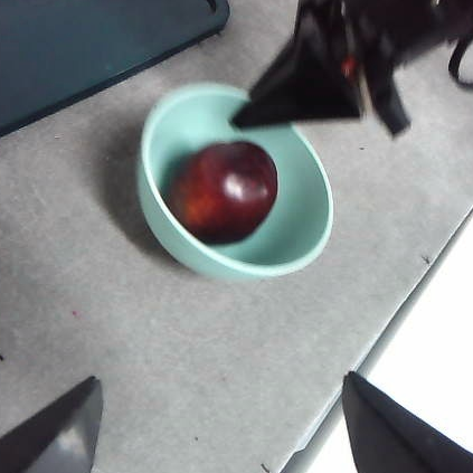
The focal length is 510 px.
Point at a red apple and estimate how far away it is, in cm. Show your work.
Pixel: (224, 192)
Edge pixels: (192, 156), (259, 223)
Size in the image = √((259 - 192)² + (223 - 156)²) = 95 px
Physical size ≈ 5.7 cm
Distance = focal length × physical size / size in the image = 510 × 5.7 / 95 = 30.6 cm
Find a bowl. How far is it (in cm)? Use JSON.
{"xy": [189, 120], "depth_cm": 31.8}
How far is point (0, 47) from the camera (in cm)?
32.2
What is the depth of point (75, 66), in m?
0.339
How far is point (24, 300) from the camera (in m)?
0.274
